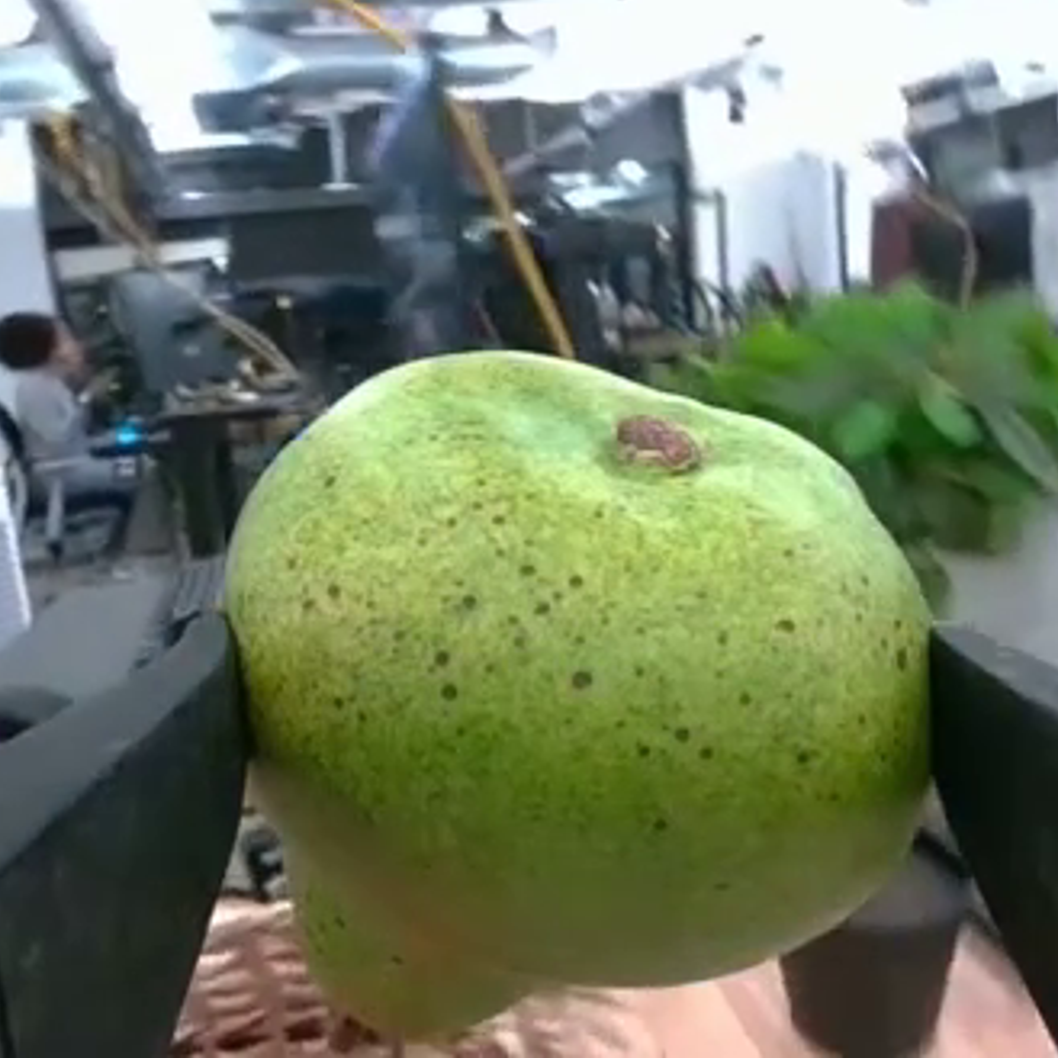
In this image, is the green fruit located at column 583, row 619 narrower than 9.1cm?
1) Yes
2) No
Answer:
1) Yes
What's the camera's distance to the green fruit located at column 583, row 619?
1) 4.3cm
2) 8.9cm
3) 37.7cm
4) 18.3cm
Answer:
2) 8.9cm
